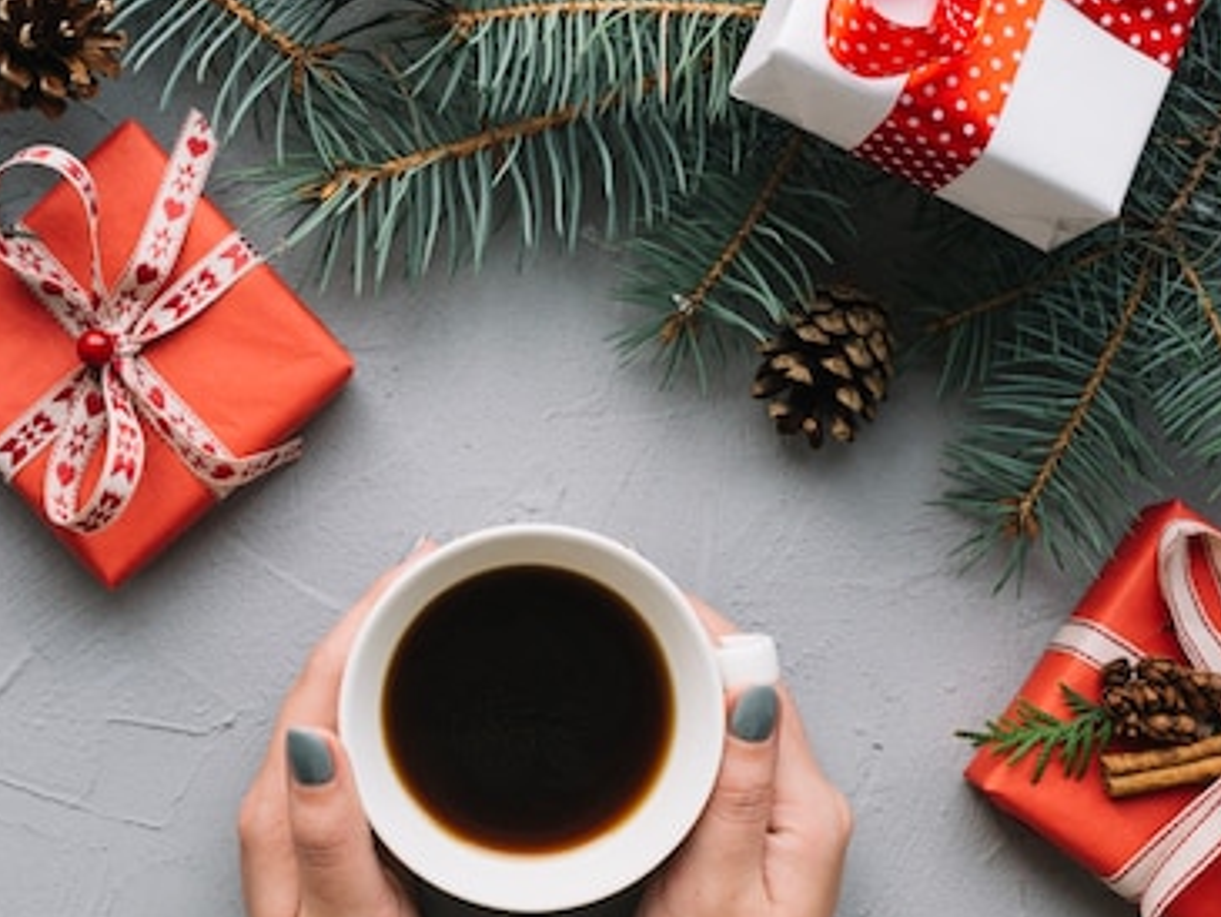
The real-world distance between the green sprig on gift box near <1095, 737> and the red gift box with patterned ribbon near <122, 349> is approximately 27.1 cm.
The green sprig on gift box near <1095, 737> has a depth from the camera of 67.1 cm.
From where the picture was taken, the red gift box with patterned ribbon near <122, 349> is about 67.5 cm away.
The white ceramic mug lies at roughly 65.2 cm from the camera.
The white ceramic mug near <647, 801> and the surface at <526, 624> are 5.4 cm apart.
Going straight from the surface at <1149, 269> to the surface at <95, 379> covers 27.3 cm.
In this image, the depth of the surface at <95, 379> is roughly 68.0 cm.
